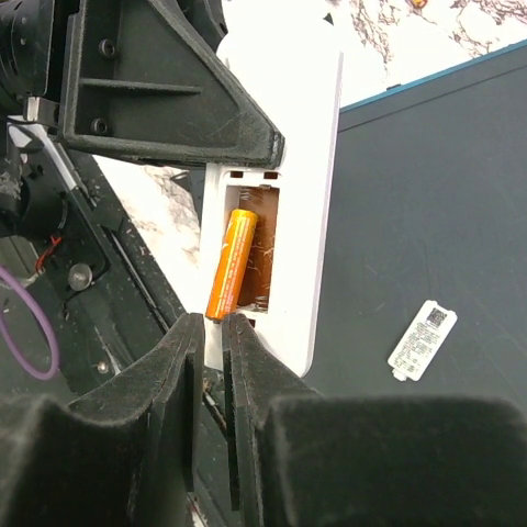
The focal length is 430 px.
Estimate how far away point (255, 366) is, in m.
0.09
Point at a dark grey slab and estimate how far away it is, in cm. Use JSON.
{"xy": [456, 192], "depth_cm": 32.0}
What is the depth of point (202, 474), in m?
0.40
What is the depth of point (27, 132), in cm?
49.9
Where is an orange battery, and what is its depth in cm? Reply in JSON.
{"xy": [244, 220], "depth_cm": 15.7}
